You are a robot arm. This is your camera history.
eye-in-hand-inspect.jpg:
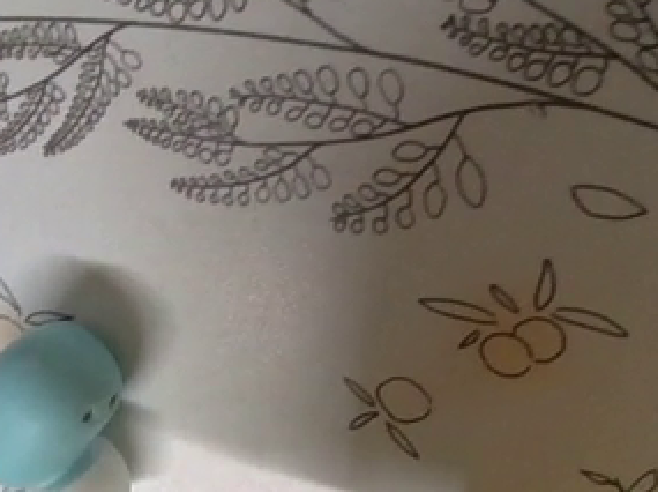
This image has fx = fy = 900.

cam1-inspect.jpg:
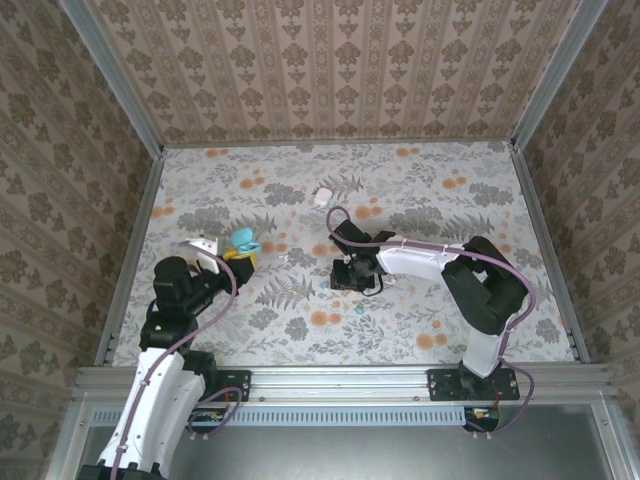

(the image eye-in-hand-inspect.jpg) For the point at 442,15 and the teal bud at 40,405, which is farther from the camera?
the teal bud at 40,405

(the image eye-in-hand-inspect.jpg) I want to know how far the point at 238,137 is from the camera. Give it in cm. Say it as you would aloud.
nine centimetres

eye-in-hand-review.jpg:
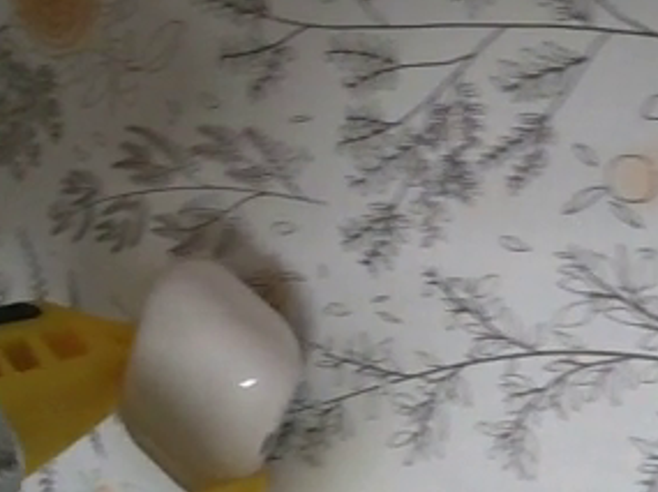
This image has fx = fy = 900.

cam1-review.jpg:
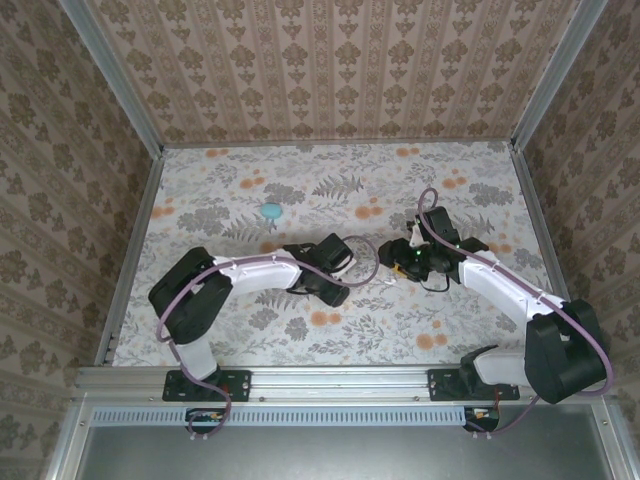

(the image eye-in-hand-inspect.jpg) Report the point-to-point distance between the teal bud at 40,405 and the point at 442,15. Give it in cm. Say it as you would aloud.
six centimetres

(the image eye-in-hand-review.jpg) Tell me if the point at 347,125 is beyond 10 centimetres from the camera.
yes

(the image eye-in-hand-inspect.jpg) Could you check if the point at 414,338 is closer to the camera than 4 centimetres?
no

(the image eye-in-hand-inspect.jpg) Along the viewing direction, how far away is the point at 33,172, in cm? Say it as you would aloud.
ten centimetres

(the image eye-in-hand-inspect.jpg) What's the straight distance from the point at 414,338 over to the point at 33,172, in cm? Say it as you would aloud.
five centimetres

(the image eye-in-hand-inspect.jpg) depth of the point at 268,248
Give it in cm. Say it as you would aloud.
ten centimetres

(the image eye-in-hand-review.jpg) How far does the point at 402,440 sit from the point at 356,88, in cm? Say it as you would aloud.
eight centimetres

